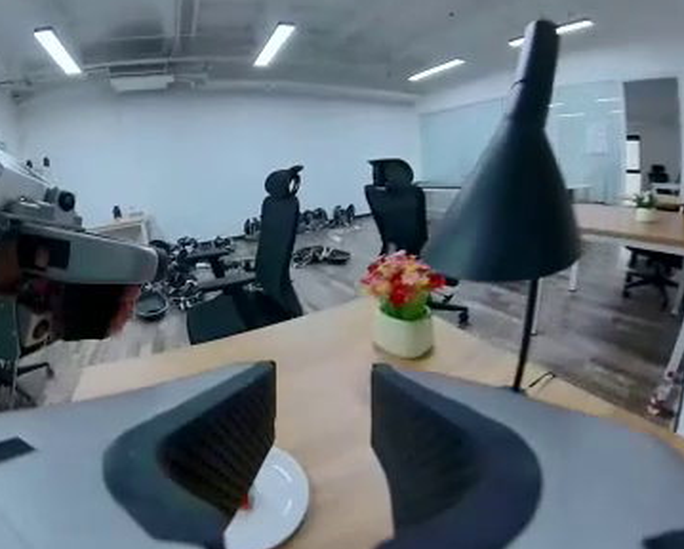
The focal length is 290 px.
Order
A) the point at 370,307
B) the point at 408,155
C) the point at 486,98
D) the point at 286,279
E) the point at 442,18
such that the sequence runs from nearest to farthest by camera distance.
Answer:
the point at 370,307 → the point at 286,279 → the point at 442,18 → the point at 486,98 → the point at 408,155

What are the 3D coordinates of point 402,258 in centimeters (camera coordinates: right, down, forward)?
(12.0, -3.1, 56.3)

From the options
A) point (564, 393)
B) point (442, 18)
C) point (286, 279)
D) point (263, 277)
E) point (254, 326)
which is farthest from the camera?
point (442, 18)

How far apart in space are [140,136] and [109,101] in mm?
828

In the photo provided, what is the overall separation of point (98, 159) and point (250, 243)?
9.962ft

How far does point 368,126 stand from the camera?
5806 mm

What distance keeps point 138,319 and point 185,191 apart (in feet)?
9.409

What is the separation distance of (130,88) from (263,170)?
108.75 inches

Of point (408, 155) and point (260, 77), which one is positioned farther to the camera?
point (408, 155)

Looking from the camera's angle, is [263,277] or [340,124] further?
[340,124]

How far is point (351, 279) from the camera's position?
3127mm

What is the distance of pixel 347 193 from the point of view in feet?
19.652

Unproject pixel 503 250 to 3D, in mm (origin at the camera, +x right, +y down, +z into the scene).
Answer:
(122, -15, 203)

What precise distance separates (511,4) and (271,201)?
16.836ft

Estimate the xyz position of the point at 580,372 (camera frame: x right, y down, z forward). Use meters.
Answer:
(1.319, 0.587, 1.354)

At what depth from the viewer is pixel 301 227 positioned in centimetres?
546.5

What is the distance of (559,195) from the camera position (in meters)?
0.201

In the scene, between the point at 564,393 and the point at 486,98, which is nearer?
the point at 564,393

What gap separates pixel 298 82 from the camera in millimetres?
4483

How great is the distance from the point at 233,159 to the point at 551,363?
205.11 inches

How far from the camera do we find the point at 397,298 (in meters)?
0.493

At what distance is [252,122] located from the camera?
467.0 centimetres

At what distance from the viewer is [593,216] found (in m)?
1.556
